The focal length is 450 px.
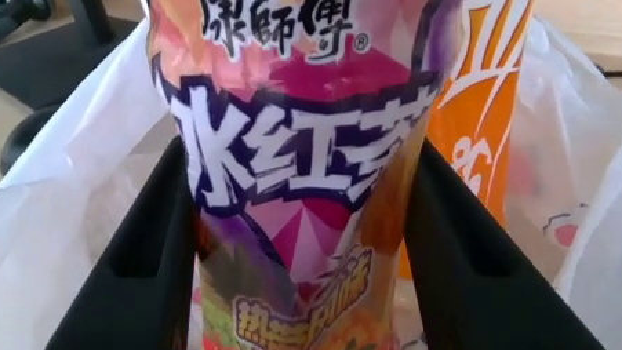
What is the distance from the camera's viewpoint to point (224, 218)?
9.0 centimetres

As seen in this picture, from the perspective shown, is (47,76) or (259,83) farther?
(47,76)

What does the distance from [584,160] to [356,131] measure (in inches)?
5.76

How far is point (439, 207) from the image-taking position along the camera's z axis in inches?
3.89

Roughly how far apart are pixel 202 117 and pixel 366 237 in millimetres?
42

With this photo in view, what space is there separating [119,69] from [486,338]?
20.5 cm

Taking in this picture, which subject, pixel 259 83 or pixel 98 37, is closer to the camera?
pixel 259 83

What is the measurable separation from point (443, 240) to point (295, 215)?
3.0cm

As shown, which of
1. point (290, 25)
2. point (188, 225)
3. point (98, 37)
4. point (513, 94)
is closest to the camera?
point (290, 25)

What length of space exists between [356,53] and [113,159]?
7.86 inches

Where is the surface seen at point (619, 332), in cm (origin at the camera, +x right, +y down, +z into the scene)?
(8.8, 4.5, 14.1)

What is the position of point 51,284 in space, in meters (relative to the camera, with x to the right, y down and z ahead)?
(-0.110, 0.047, 0.184)

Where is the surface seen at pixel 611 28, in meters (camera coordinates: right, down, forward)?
(0.233, -0.115, 0.375)

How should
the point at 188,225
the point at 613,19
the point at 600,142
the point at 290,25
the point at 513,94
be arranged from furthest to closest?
the point at 613,19 → the point at 600,142 → the point at 513,94 → the point at 188,225 → the point at 290,25

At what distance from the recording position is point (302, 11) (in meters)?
0.064

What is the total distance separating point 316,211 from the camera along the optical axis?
0.284 ft

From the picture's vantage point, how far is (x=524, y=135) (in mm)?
197

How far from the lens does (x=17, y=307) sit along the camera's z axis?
0.164 metres

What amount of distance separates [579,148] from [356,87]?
0.154 metres

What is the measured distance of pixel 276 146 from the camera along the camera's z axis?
0.078 metres

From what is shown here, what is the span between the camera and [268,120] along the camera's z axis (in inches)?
2.94

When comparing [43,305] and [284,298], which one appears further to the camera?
[43,305]

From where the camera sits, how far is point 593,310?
0.471 feet
